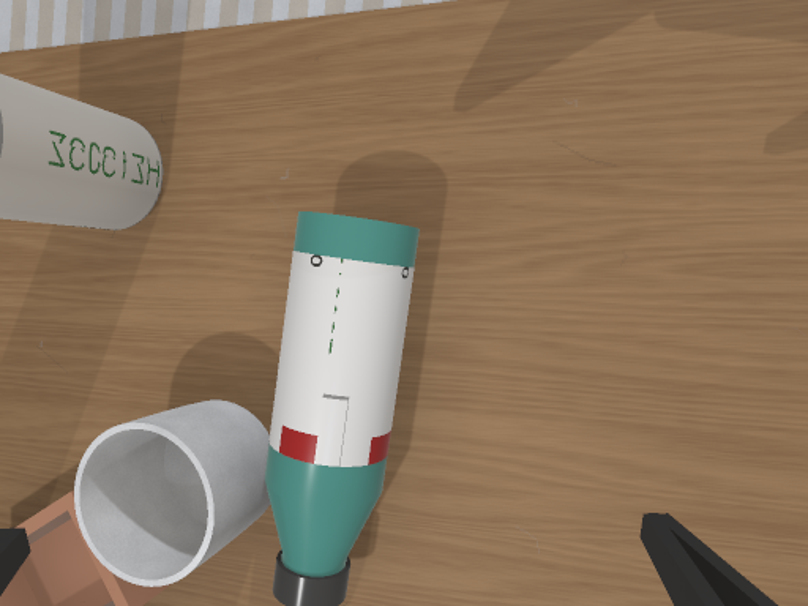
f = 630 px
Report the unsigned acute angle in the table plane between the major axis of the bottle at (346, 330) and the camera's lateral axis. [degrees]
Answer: 82 degrees
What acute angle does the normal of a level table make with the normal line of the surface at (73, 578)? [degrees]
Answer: 0 degrees
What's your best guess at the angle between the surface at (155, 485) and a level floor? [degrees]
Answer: 87 degrees
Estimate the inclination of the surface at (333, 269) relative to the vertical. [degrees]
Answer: 86 degrees
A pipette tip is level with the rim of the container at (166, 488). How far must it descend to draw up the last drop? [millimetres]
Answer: 51 mm
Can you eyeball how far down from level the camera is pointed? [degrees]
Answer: 74 degrees
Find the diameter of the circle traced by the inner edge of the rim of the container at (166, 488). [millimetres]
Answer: 58 mm
